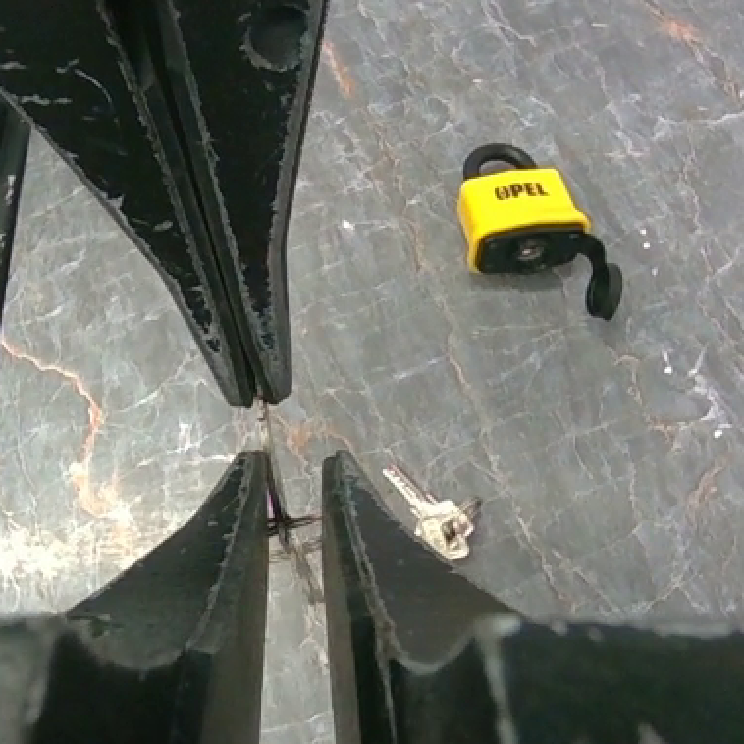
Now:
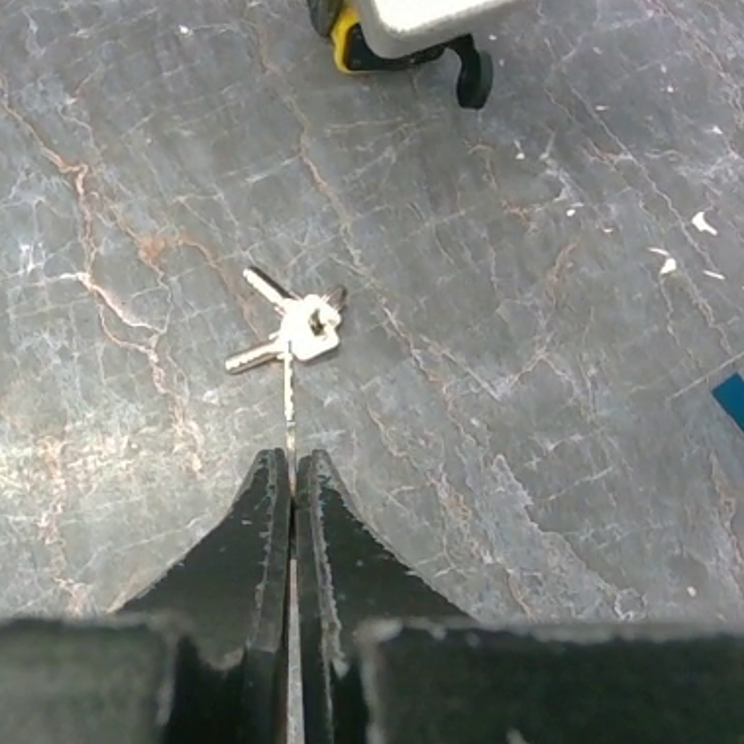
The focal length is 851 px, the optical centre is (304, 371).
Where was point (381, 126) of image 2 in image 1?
[528, 331]
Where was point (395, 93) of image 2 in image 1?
[544, 297]
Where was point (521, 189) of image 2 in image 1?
[666, 405]
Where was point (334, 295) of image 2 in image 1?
[469, 502]
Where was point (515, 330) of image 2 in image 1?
[651, 554]
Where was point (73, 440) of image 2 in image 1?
hidden
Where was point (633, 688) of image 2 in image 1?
on the gripper
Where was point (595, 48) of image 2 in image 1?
out of view
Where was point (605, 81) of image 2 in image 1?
out of view
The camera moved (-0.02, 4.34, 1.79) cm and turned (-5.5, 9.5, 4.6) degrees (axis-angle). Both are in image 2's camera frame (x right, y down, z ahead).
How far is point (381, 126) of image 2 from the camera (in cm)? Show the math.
Match in image 1: (528, 331)
Lens distortion: small
Corrected for the turn = (528, 331) rotated by (5.5, -9.5, -4.6) degrees = (377, 239)
Shift in y = 239 - 126 = 113 px
Pixels from centre = 239 - 371 = -132 px
Depth = (focal length * move down - pixels from centre * move ahead) / shift = (851 * 4.34 - (-132) * 1.79) / 113 = (3693.34 - (-236.28)) / 113 = 3929.62 / 113 = 34.8 cm
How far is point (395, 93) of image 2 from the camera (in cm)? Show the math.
Match in image 1: (544, 297)
Lens distortion: small
Corrected for the turn = (544, 297) rotated by (5.5, -9.5, -4.6) degrees = (390, 204)
Shift in y = 204 - 93 = 111 px
Pixels from centre = 204 - 371 = -167 px
Depth = (focal length * move down - pixels from centre * move ahead) / shift = (851 * 4.34 - (-167) * 1.79) / 111 = (3693.34 - (-298.93)) / 111 = 3992.27 / 111 = 36.0 cm
